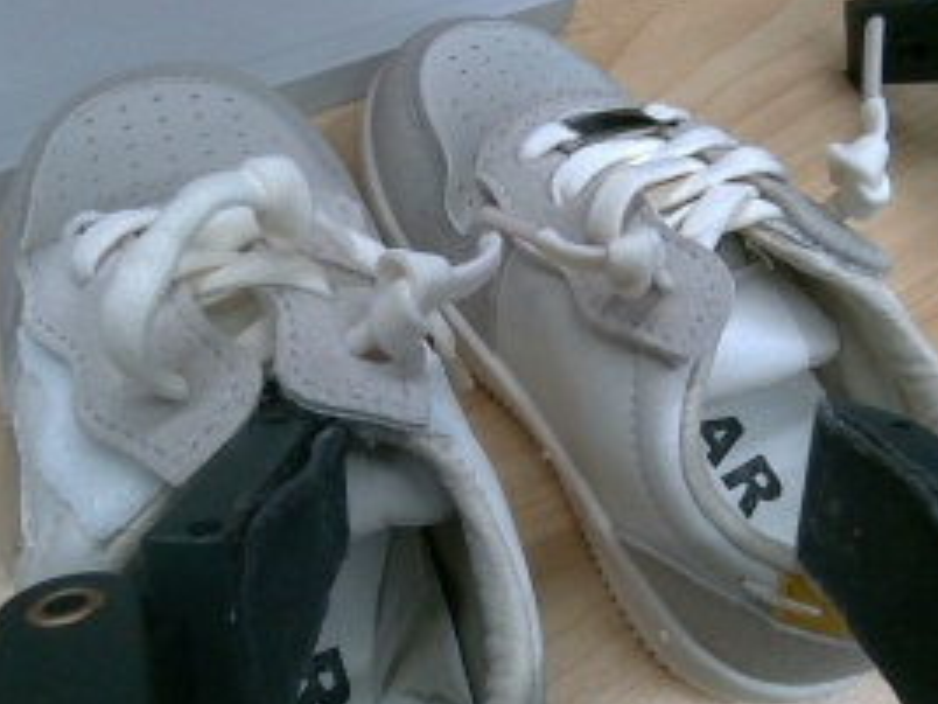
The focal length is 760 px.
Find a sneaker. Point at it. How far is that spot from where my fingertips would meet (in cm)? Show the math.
Where the fingertips would meet: pixel (569, 457), depth ≈ 11.4 cm
Sneaker: pixel (687, 309), depth ≈ 11.8 cm
Forward = object depth − fingertip depth = 11.8 − 11.4 = 0.4 cm
Right of the fingertips ≈ 1.9 cm
Down from the fingertips ≈ -2.2 cm
Straight-line distance = √(forward² + right² + down²) = √(0.4² + 1.9² + (-2.2)²) = 2.9 cm
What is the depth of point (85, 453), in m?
0.09
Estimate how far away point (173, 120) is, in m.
0.14
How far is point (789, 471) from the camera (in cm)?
15.4
